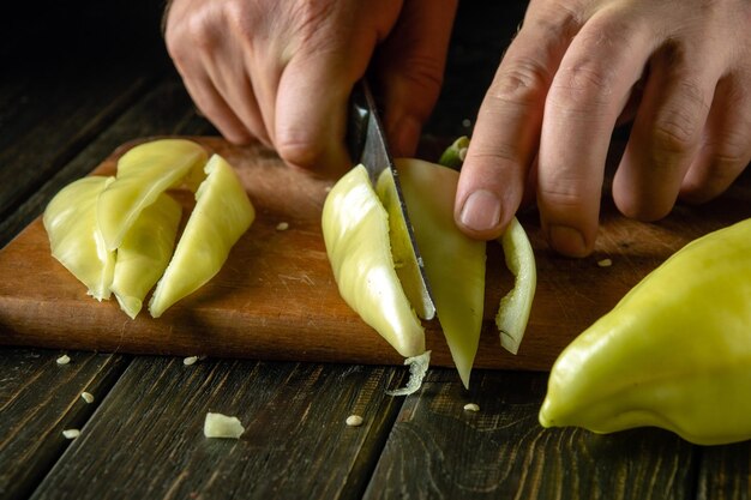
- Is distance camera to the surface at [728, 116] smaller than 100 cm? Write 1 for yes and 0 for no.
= 1
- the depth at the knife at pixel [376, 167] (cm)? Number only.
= 61.2
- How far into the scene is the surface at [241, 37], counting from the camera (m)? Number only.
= 0.665
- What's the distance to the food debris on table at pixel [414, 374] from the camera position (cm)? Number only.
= 52.8
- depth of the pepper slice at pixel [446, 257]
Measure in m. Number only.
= 0.557
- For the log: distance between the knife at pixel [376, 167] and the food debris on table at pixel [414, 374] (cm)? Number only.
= 10.9
